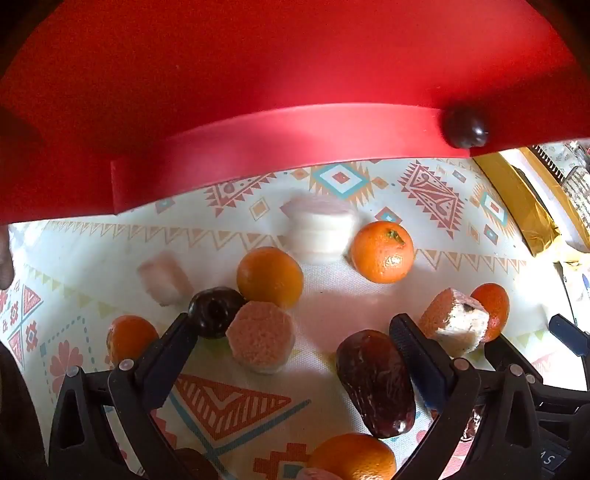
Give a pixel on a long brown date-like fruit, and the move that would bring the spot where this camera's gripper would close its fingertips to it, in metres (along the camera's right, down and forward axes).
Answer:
[375,382], offset (0.033, 0.018, -0.056)

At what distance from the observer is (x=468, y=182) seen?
203 millimetres

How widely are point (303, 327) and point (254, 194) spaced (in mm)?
112

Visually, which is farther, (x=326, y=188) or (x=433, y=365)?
(x=326, y=188)

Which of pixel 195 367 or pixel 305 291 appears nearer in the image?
pixel 195 367

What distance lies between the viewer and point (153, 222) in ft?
0.528

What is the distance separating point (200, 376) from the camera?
0.097 meters

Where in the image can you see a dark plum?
(465, 127)

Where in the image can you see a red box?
(257, 92)

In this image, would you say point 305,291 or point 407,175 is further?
point 407,175

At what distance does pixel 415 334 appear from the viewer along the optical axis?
0.085 meters

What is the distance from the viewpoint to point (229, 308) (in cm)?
9.6

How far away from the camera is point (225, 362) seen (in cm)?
10.3

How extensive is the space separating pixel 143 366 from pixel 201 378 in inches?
1.71

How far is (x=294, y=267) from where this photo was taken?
104 millimetres

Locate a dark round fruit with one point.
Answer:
[213,312]

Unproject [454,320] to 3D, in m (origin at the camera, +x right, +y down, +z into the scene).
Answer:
(0.073, 0.032, 0.080)

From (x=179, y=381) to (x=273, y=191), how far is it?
15.1 centimetres

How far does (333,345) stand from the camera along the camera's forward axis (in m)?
0.109

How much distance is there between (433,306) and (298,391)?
81 millimetres

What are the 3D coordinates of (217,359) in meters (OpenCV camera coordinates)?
(-0.040, 0.057, 0.104)
